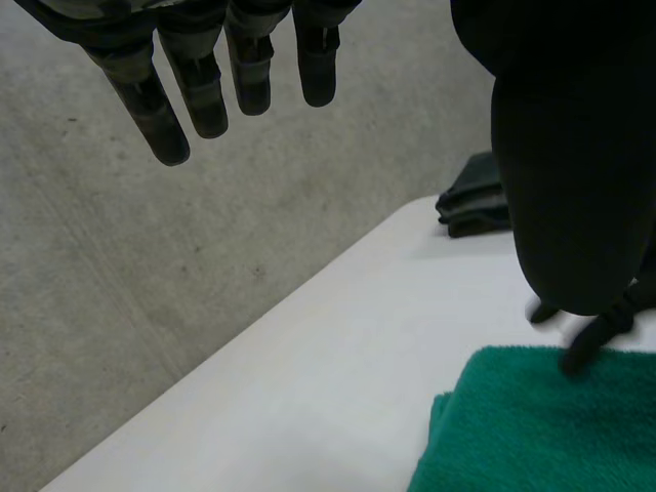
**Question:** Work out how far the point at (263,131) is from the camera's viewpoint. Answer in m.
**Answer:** Close to 0.770 m.

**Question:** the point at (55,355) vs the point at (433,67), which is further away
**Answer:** The point at (433,67) sits farther back.

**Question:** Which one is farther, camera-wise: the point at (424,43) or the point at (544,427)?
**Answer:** The more distant is the point at (424,43).

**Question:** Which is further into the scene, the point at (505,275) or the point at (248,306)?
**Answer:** The point at (248,306), it's more distant.

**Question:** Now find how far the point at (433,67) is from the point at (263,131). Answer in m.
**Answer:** Somewhere around 0.567 m.

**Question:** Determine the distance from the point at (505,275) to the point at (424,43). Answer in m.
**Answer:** ~0.808 m

